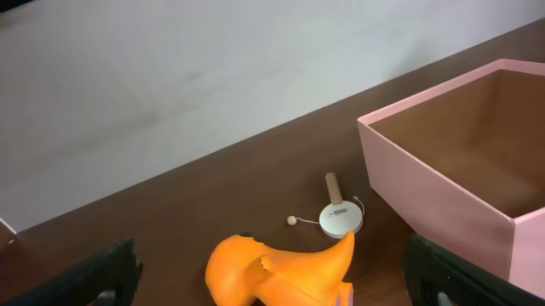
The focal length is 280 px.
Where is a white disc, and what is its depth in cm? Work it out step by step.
Position in the image: (341, 216)
Endpoints: (321, 225), (364, 211)
Apparent span = √((364 - 321)² + (225 - 211)²) = 45 px
Real span ≈ 5.2 cm
Depth = focal length · real span / apparent span = 280 · 5.2 / 45 = 32.4 cm
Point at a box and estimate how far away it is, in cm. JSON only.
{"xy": [453, 143], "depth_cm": 35.6}
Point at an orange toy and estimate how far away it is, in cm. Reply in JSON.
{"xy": [254, 271], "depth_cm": 23.6}
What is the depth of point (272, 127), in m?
0.635
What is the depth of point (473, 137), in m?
0.356
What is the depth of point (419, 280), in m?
0.086
